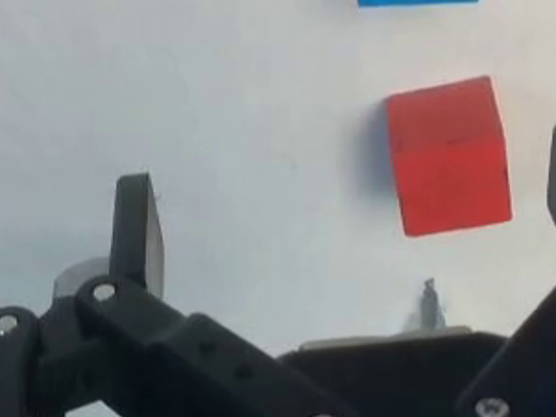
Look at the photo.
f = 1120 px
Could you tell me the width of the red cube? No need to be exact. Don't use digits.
five centimetres
